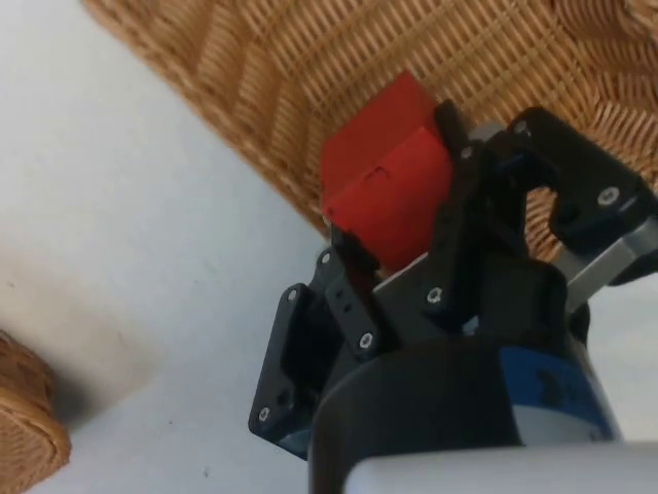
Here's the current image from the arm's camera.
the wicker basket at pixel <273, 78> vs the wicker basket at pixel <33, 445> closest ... the wicker basket at pixel <273, 78>
